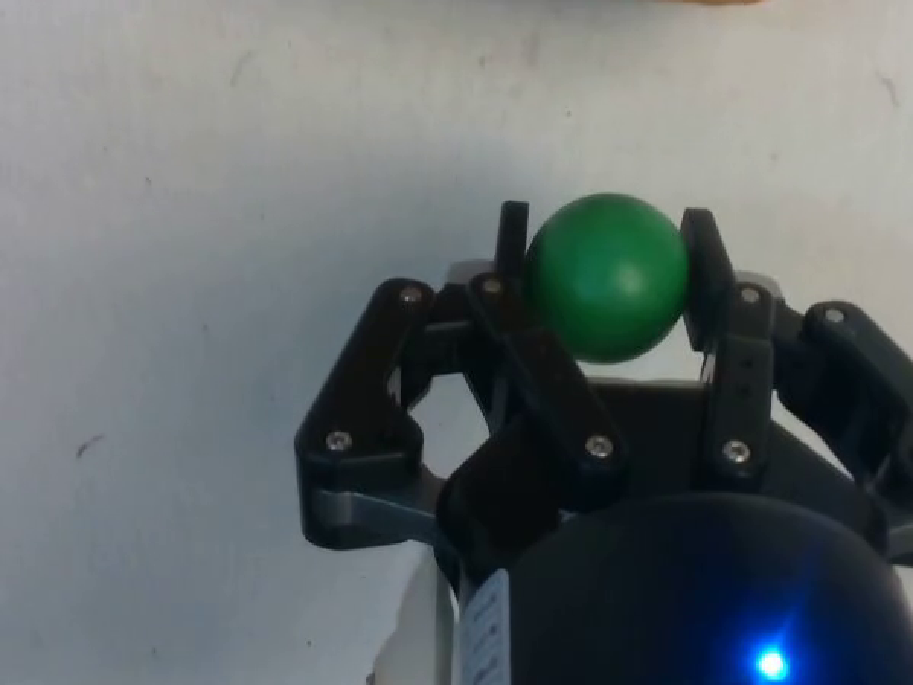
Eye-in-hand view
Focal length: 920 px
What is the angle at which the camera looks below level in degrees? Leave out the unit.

59

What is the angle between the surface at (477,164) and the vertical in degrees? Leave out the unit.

90

